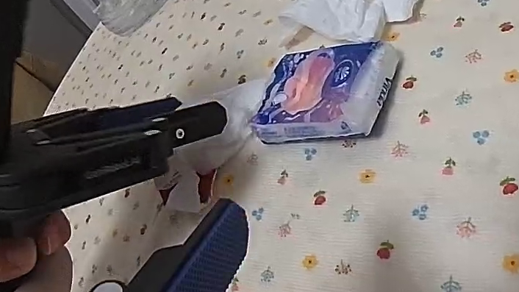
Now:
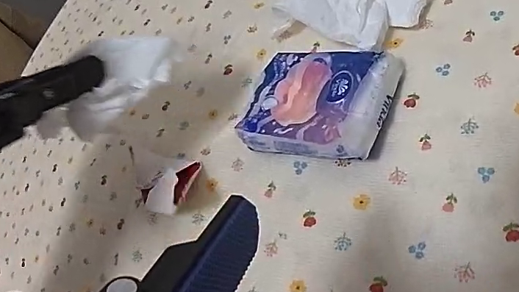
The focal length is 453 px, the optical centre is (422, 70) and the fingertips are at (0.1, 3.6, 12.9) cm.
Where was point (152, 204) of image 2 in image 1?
[174, 203]
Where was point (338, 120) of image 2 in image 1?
[340, 101]
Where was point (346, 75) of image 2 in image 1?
[347, 63]
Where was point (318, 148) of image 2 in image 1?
[324, 128]
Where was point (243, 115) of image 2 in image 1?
[256, 111]
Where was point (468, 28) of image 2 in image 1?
[458, 15]
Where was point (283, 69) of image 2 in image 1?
[291, 67]
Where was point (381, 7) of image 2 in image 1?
[378, 6]
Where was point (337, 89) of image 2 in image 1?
[339, 75]
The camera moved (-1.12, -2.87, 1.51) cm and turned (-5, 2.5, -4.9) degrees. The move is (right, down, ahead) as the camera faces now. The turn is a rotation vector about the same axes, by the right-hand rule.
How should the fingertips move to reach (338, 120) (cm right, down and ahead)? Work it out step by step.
Match in image 1: (340, 101)
Lens distortion: small
Without the rotation = (340, 101) rotated by (5, -2.5, 4.9) degrees = (319, 54)
Disparity in y = 54 − 120 = -66 px
Pixels from centre = 54 − 70 = -16 px
Depth = (focal length × move down − pixels from centre × move ahead) ÷ disparity = (453 × (-2.87) − (-16) × 1.51) ÷ (-66) = (-1300.11 − (-24.16)) ÷ (-66) = -1275.95 ÷ (-66) = 19.3 cm
Right of the camera = (x − centre x) × depth ÷ focal length = (338 − 422) × 19.3 ÷ 453 = -3.6 cm
Down from the camera = (y − centre y) × depth ÷ focal length = (120 − 70) × 19.3 ÷ 453 = 2.1 cm
Offset = (right, down, depth) − fingertips = (-3.6, 2.1, 19.3) − (0.1, 3.6, 12.9) = (-3.7, -1.5, 6.4) cm
Between the fingers? no
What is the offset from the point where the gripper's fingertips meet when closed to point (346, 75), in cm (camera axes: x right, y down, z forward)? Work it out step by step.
Match in image 1: (347, 63)
Lens distortion: small
Without the rotation = (347, 63) rotated by (5, -2.5, 4.9) degrees = (329, 16)
Disparity in y = 16 − 75 = -59 px
Pixels from centre = 16 − 70 = -54 px
Depth = (focal length × move down − pixels from centre × move ahead) ÷ disparity = (453 × (-2.87) − (-54) × 1.51) ÷ (-59) = (-1300.11 − (-81.54)) ÷ (-59) = -1218.57 ÷ (-59) = 20.7 cm
Right of the camera = (x − centre x) × depth ÷ focal length = (346 − 422) × 20.7 ÷ 453 = -3.5 cm
Down from the camera = (y − centre y) × depth ÷ focal length = (75 − 70) × 20.7 ÷ 453 = 0.2 cm
Offset = (right, down, depth) − fingertips = (-3.5, 0.2, 20.7) − (0.1, 3.6, 12.9) = (-3.6, -3.4, 7.8) cm
Between the fingers? no
